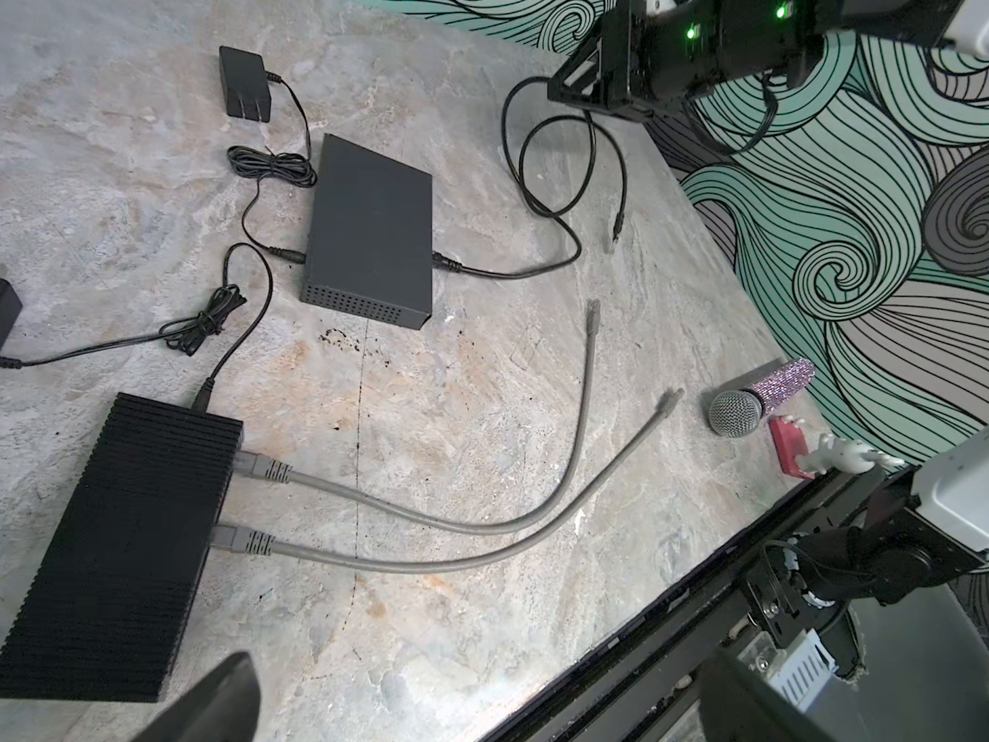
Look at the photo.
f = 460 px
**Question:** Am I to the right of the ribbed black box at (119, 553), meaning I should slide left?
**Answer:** Yep.

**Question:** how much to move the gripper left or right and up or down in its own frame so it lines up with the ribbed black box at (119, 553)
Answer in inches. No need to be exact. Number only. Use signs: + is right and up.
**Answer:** -7, -3

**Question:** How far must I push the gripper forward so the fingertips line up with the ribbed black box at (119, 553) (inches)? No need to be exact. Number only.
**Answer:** 5

